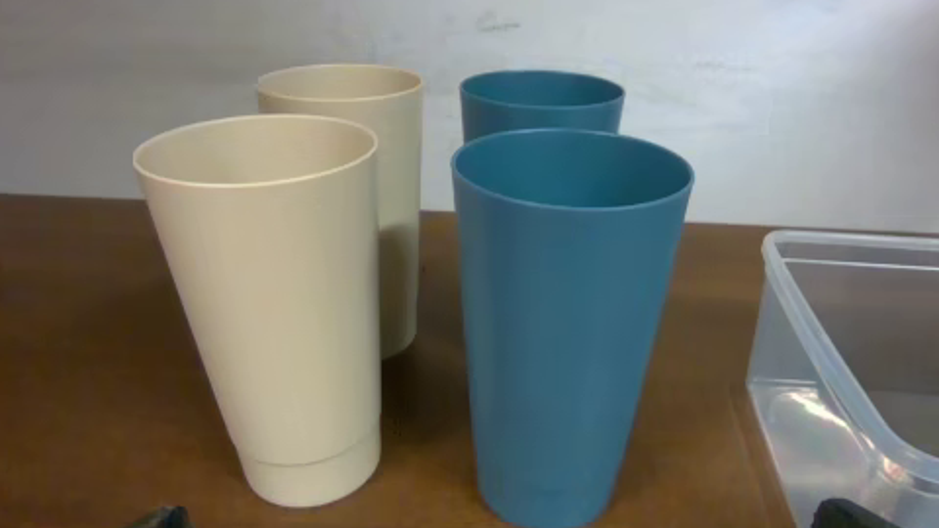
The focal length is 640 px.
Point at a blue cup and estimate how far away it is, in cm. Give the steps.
Pixel: (536, 171)
Opposite edges: (570, 129), (597, 515)
Apparent size = sqrt((597 - 570)^2 + (515 - 129)^2) = 387 px
Physical size ≈ 17.7 cm
Depth = focal length * physical size / apparent size = 640 * 17.7 / 387 = 29.3 cm
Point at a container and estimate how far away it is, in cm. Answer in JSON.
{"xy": [881, 304], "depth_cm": 36.4}
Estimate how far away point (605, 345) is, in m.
0.233
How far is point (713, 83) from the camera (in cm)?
55.6
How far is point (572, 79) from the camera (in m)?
0.363
